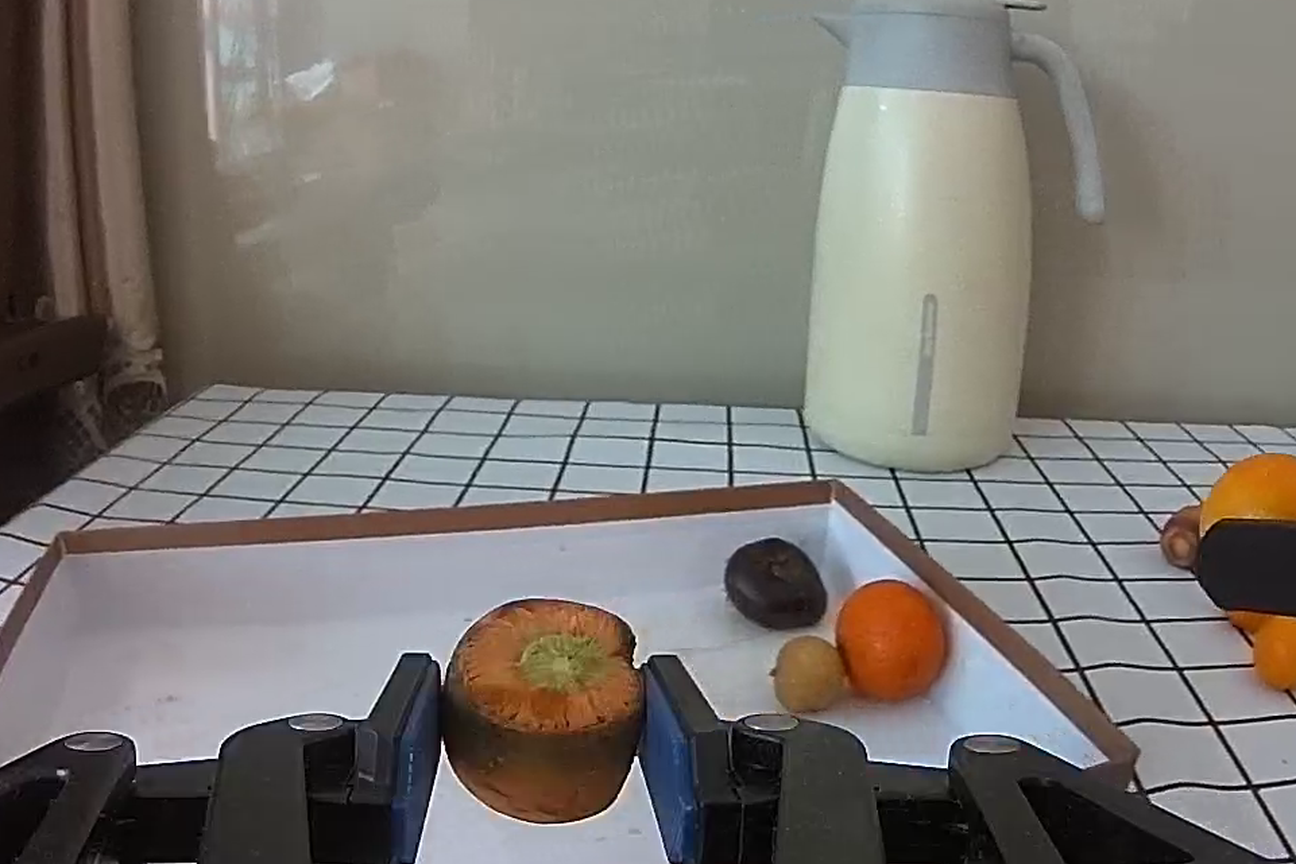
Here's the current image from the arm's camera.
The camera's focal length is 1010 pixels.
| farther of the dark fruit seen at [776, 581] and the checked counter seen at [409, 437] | The checked counter. |
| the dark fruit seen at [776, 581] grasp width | 41 mm. |
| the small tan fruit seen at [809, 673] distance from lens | 333 mm. |
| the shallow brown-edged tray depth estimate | 397 mm. |
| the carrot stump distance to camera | 136 mm. |
